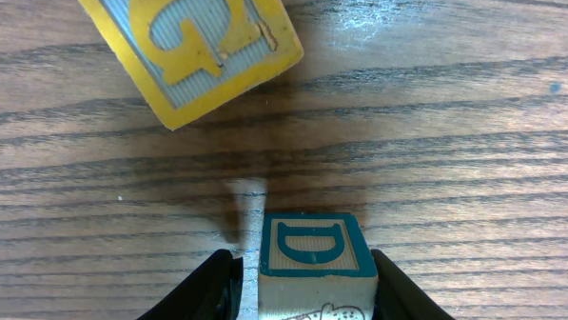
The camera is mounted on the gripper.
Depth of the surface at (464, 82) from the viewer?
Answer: Its depth is about 86 mm.
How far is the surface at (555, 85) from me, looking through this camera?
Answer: Roughly 86 mm.
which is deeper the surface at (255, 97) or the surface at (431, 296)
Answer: The surface at (431, 296) lies farther out.
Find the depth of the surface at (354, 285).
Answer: The surface at (354, 285) sits about 73 mm away.
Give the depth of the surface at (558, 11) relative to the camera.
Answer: Close to 79 mm.
